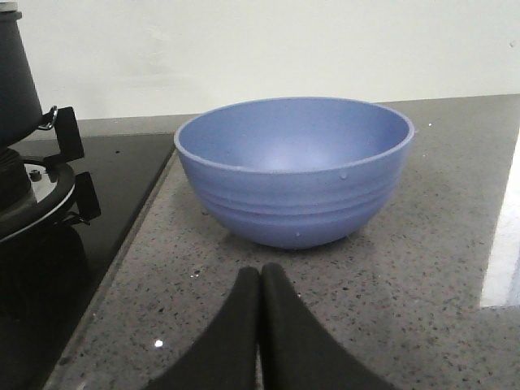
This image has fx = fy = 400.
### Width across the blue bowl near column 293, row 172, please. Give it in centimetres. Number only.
12.1

